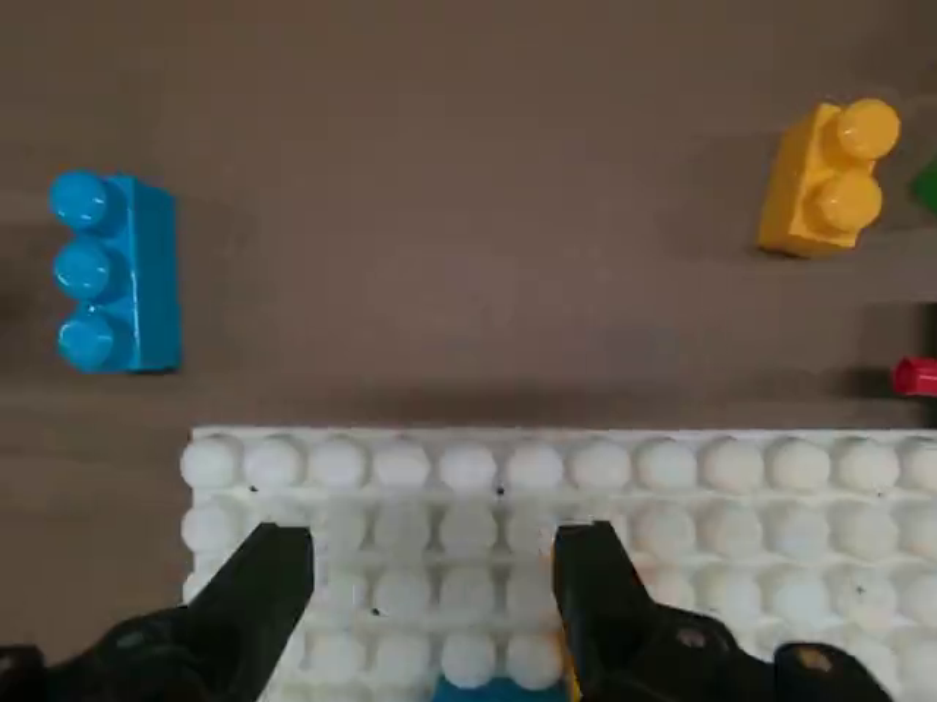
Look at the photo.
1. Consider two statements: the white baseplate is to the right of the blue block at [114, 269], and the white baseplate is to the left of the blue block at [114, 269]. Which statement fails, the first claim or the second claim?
The second claim.
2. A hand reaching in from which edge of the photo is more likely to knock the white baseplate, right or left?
Right.
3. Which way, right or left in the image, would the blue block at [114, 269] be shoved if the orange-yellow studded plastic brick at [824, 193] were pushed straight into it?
Left.
